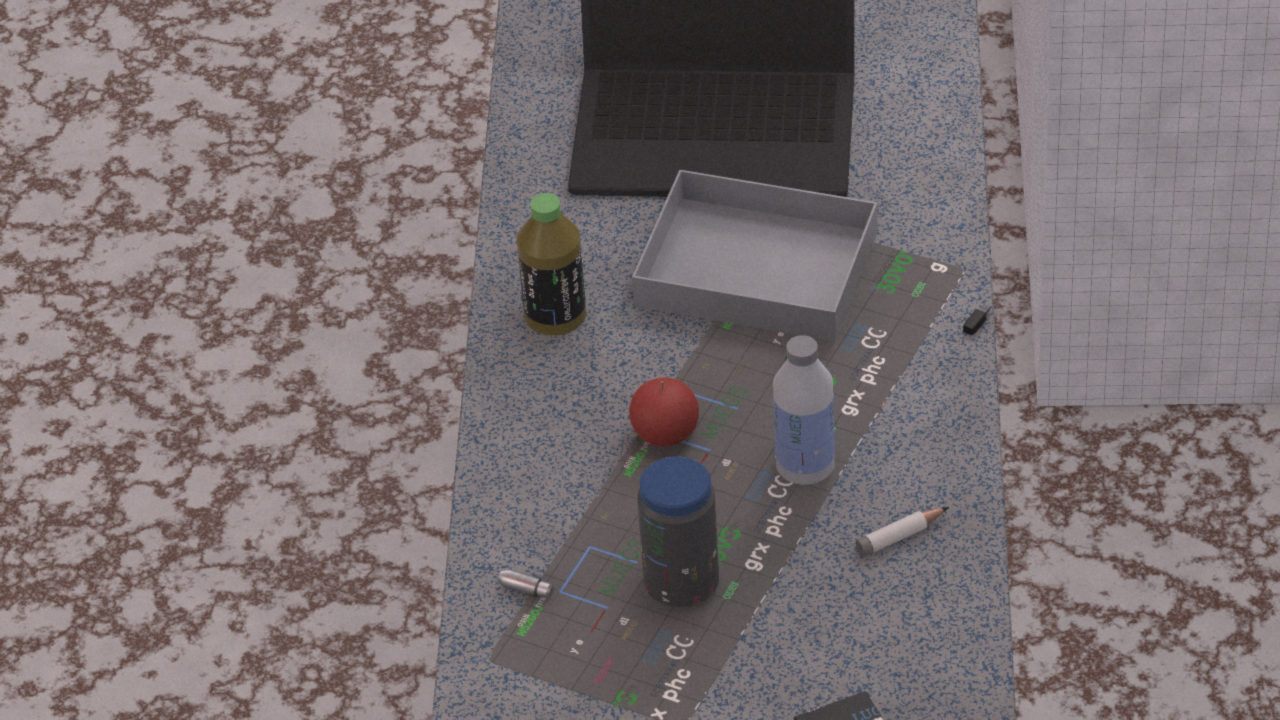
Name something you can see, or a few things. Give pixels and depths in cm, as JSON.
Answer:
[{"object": "plug", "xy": [525, 583], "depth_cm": 353.2}, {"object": "laptop", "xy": [714, 94], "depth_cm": 404.5}]

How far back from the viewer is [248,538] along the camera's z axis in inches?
185.79

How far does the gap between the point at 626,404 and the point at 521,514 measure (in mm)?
181

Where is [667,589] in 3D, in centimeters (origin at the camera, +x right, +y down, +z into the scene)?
(2.6, 21.9, 350.1)

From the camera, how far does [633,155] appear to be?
13.058 ft

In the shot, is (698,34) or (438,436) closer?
(698,34)

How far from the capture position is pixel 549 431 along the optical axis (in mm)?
3703

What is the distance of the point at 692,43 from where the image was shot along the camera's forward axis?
4.06 m

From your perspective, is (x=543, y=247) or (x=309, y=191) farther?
(x=309, y=191)

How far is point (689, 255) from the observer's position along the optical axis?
3.87m

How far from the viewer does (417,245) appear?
16.741 feet

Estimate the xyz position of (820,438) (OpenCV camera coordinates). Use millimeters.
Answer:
(177, 77, 3591)

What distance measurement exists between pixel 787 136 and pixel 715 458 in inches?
18.87

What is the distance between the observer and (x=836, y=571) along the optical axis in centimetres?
354.7

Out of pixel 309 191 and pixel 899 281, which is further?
pixel 309 191

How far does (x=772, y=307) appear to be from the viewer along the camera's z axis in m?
3.77

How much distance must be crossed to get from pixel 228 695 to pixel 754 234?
105.1 cm

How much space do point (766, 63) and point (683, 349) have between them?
43.7cm
